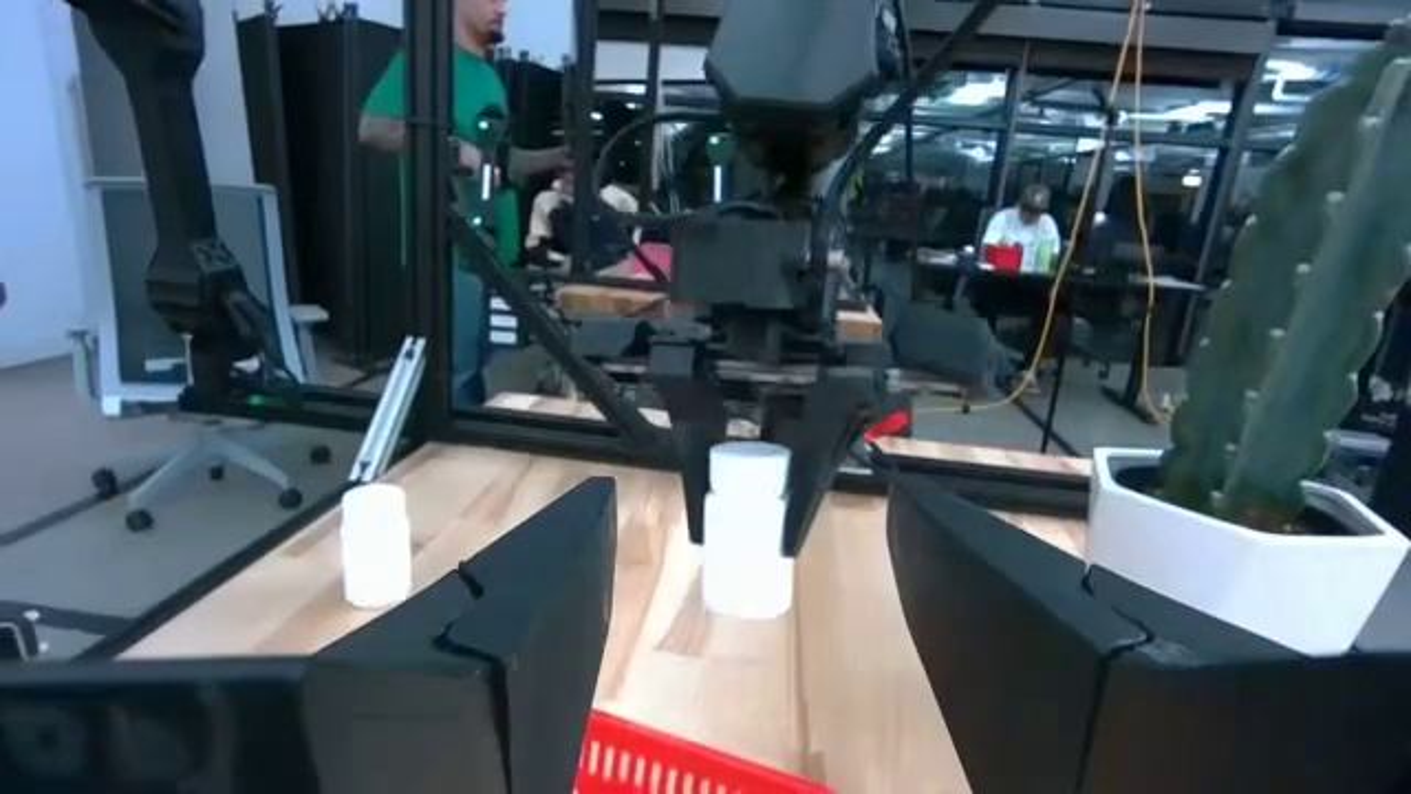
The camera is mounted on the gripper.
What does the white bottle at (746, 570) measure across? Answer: 3.5 centimetres
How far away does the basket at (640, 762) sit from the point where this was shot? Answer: 28.1 centimetres
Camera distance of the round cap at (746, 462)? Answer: 30.9 centimetres
